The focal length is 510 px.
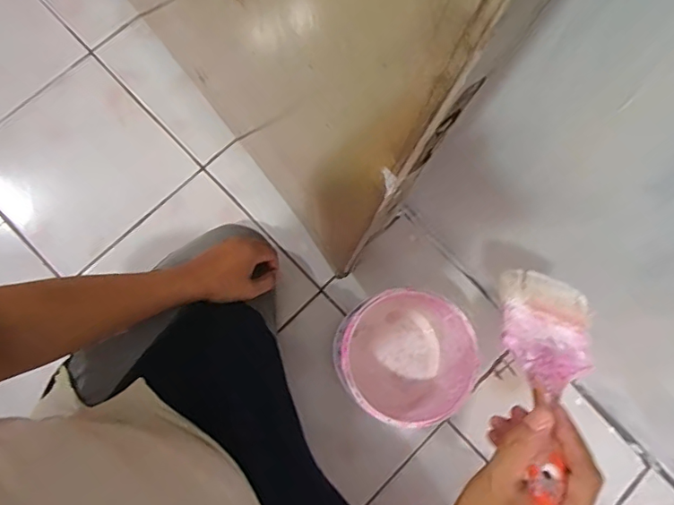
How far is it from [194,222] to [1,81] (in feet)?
2.021

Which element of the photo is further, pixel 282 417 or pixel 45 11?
pixel 45 11

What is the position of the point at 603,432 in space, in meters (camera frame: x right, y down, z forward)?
(0.464, 0.314, 0.882)

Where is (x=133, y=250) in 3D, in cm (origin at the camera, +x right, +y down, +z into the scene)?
(-36.2, -0.4, 90.4)

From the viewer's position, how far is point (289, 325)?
0.877m

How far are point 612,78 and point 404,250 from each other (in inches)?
21.87

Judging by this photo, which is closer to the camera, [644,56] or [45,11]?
[644,56]

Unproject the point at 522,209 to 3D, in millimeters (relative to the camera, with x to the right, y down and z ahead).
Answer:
(230, -53, 627)

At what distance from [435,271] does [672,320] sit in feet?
1.356

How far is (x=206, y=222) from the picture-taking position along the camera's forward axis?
924mm

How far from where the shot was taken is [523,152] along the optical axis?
21.49 inches

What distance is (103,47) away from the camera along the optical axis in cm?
96.9

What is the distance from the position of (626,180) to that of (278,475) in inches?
18.94

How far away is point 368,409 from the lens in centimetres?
68.0

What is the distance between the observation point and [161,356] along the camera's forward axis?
607 mm

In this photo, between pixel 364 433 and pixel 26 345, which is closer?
pixel 26 345

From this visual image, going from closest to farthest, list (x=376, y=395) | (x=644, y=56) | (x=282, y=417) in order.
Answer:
1. (x=644, y=56)
2. (x=282, y=417)
3. (x=376, y=395)

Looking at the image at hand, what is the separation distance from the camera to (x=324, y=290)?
88.8cm

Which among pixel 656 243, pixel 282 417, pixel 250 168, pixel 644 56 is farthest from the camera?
pixel 250 168

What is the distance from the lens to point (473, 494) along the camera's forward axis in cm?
35.8

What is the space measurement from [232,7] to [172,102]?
221 mm

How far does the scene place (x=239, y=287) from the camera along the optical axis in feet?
2.162

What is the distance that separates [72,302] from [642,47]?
540 millimetres
